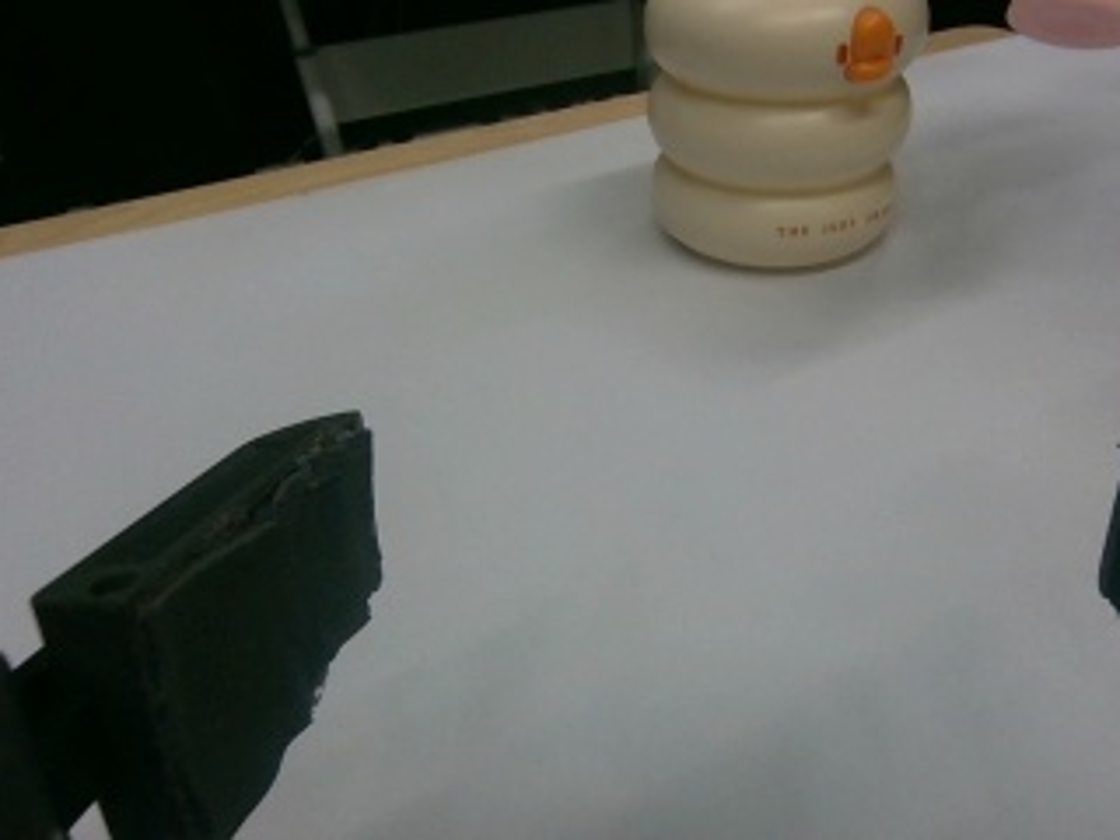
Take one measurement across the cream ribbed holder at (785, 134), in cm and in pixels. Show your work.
Physical span: about 9.2 cm
Edge pixels: (656, 134), (904, 134)
Span in pixels = 904 - 656 = 248 px
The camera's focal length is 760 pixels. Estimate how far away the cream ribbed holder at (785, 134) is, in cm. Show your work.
Distance from the camera = focal length * physical span / span in pixels = 760 * 9.2 / 248 = 28.2 cm
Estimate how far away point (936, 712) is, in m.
0.160
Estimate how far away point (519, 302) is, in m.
0.289
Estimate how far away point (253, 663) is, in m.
0.069
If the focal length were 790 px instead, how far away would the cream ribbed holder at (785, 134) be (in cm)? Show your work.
Distance from the camera = focal length * physical span / span in pixels = 790 * 9.2 / 248 = 29.3 cm
